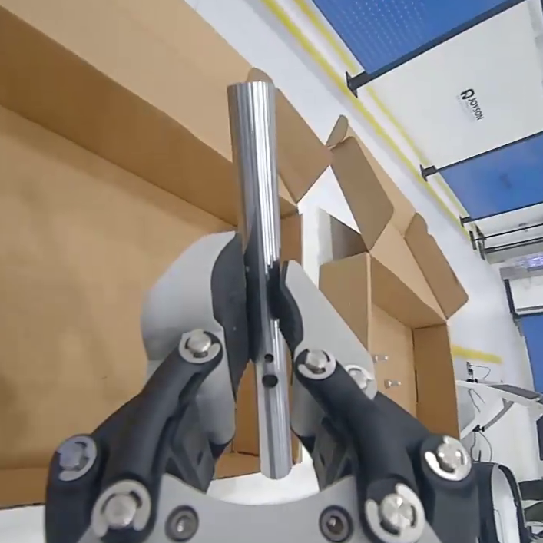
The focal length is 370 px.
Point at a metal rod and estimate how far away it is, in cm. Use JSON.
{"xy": [256, 167], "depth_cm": 12.1}
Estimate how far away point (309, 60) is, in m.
2.201
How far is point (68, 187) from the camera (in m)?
0.254
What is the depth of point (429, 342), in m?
0.663
